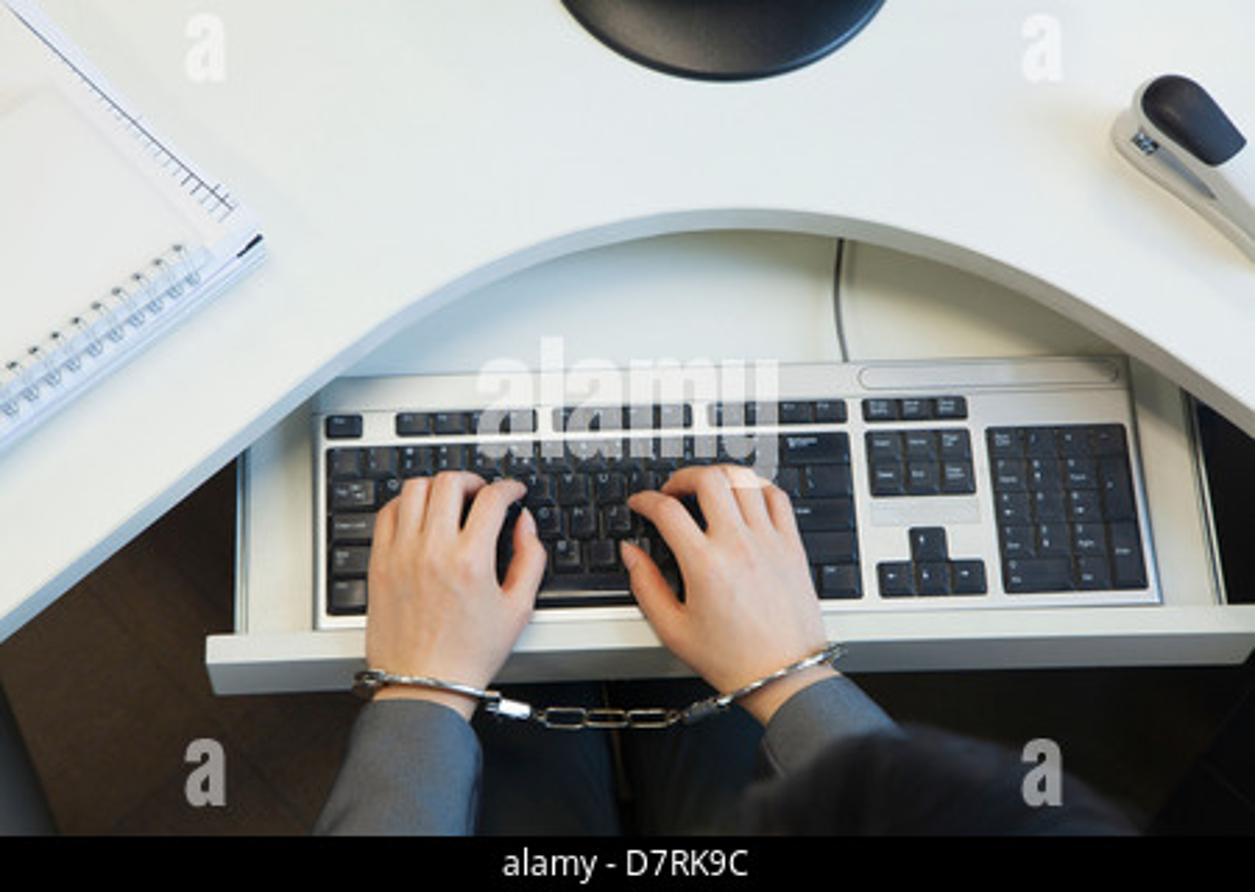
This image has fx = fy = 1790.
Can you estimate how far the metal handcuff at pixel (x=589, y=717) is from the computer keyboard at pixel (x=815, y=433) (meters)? approx 0.218 m
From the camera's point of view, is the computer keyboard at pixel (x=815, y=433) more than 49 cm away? Yes.
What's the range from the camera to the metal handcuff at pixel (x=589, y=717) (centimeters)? Roughly 98.5 cm.
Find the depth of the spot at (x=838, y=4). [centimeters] Roughly 86.0 cm.
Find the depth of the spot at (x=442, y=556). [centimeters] 84.5 cm, roughly.
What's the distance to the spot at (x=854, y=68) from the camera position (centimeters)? It's roughly 85.8 cm from the lens.
